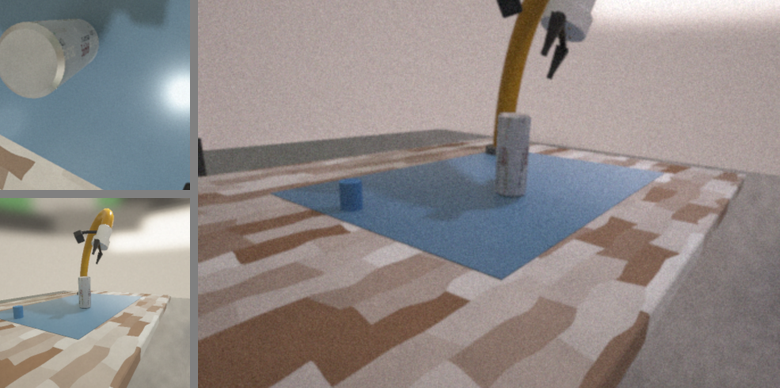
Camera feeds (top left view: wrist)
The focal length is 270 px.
| the point at <148, 65> → the can at <44, 54> length | 152 millimeters. |
| measured distance the point at <100, 60> to the point at <39, 157> | 159 millimeters. |
| est. distance the point at <105, 116> to the point at <74, 27> | 128 millimeters. |
